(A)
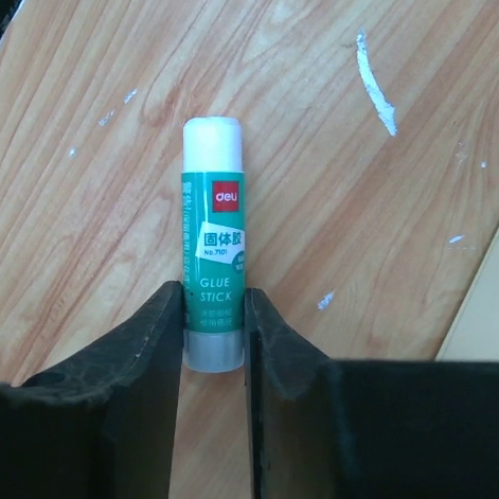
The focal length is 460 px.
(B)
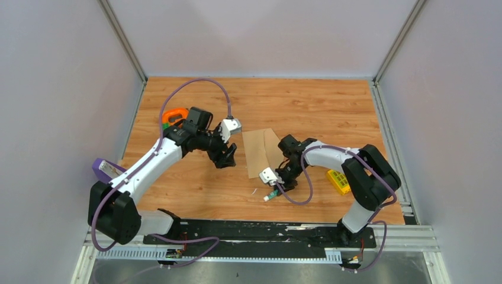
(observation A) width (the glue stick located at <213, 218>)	18 mm.
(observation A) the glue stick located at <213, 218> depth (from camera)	130 mm.
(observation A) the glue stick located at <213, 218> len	75 mm.
